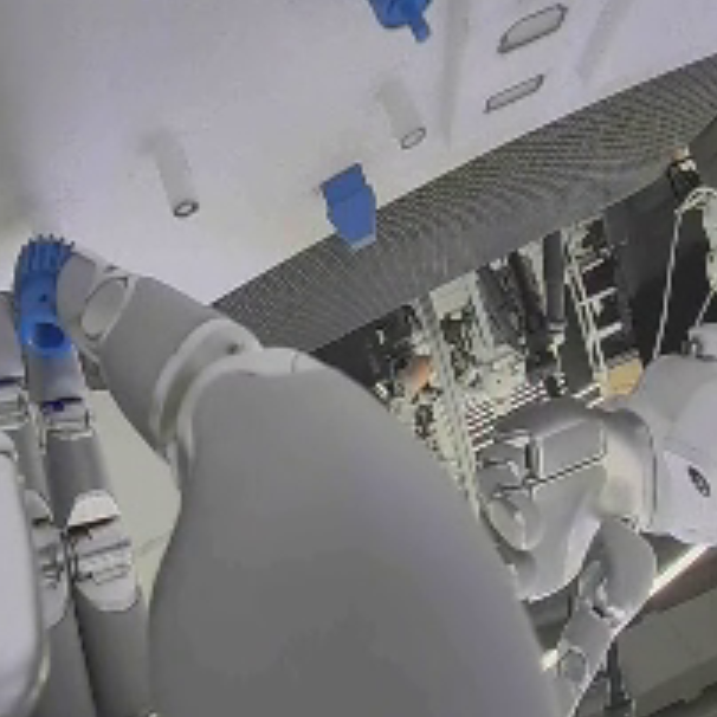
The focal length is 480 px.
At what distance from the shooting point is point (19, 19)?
0.220ft

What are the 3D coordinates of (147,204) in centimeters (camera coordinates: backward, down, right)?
(-15.1, -4.4, -6.9)

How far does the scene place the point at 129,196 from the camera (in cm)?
14.1

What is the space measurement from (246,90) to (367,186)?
0.09 meters

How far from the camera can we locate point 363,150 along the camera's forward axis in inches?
7.81

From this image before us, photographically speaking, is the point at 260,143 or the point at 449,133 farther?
the point at 449,133

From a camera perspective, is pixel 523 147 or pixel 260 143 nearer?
pixel 260 143

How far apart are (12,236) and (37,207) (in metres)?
0.01

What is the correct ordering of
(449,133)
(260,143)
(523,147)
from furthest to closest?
(523,147), (449,133), (260,143)

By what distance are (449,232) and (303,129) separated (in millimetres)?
260

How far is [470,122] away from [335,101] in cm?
7.2

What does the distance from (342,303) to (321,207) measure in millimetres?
244

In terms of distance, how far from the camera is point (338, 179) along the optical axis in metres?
0.20

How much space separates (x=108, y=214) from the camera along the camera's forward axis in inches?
5.61

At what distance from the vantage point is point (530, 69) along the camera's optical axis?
17.5cm

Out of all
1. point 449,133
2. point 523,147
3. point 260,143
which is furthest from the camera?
point 523,147

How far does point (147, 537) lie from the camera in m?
1.03

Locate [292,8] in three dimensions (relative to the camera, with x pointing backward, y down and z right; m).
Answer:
(-0.109, -0.069, -0.011)

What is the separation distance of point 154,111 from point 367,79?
7.0 cm

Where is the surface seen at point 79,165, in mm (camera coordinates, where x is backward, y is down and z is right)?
(-114, -46, -73)

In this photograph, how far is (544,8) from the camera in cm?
14.1

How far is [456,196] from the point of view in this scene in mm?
324
